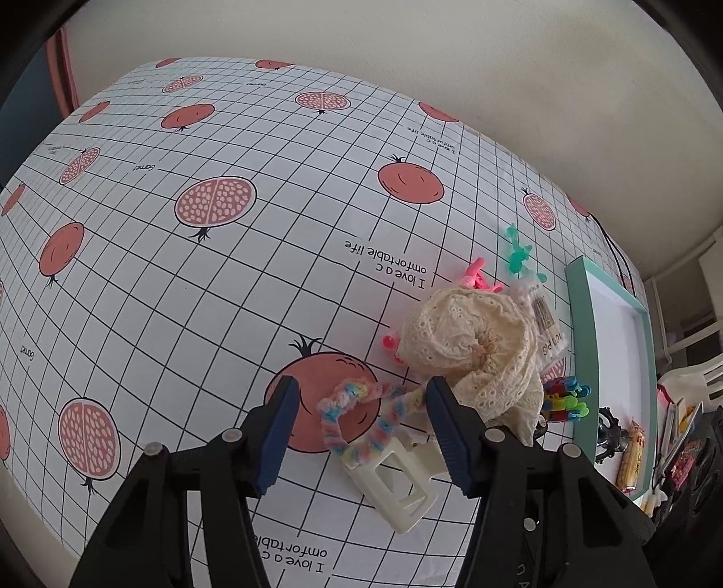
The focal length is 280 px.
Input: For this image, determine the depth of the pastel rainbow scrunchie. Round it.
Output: 6 inches
